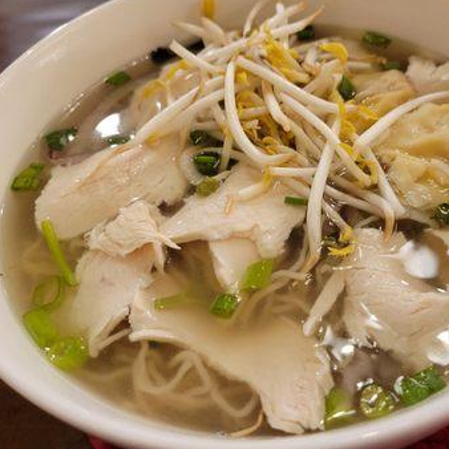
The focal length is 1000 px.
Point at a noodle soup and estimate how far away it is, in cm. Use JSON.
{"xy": [275, 227], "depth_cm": 30.4}
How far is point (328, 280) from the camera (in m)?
0.299
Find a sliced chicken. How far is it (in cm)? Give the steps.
Position in the image: (245, 355)
Endpoints: (136, 299), (324, 395)
Size in pixels = sqrt((324 - 136)**2 + (395 - 299)**2) = 211 px
True size ~ 6.1 cm
Depth = focal length * true size / size in pixels = 1000 * 6.1 / 211 = 28.9 cm
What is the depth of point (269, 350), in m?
0.288
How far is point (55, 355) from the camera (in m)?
0.286
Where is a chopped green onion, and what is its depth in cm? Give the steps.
Position in the image: (57, 253)
Endpoints: (43, 221), (72, 284)
Size in pixels = sqrt((72 - 43)**2 + (284 - 221)**2) = 69 px
True size ~ 2.2 cm
Depth = focal length * true size / size in pixels = 1000 * 2.2 / 69 = 31.9 cm
